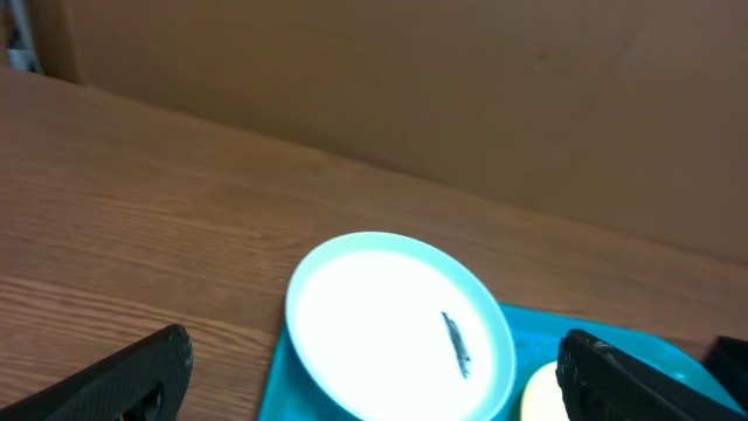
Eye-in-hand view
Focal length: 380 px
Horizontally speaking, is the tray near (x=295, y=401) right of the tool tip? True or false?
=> false
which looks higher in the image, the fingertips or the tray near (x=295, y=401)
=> the fingertips
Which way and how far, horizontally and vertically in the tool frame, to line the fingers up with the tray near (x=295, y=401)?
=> left 5.2 cm and down 14.7 cm
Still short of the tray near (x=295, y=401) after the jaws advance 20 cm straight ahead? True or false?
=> false
